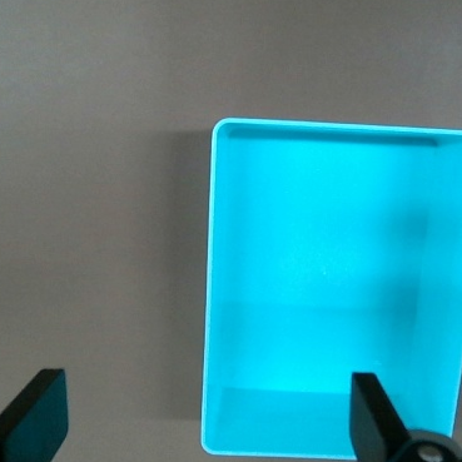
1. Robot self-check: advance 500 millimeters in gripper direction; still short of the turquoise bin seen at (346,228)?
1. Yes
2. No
2.
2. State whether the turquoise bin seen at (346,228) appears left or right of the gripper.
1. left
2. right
2.
